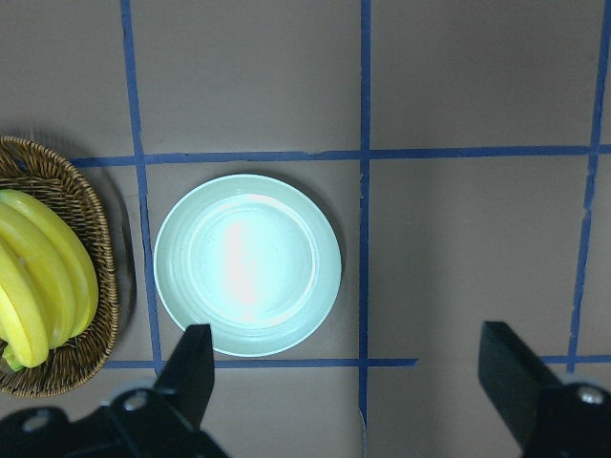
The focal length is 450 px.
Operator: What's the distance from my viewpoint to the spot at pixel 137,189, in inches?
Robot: Around 18.8 inches
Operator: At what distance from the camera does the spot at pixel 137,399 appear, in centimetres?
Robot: Around 9.9 centimetres
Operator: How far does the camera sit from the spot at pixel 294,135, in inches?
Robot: Around 18.3 inches
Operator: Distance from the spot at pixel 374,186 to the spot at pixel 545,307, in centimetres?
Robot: Around 23.8 centimetres
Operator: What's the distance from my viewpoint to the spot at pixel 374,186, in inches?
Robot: Around 18.6 inches
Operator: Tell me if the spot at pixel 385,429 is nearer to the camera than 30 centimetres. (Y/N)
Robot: N
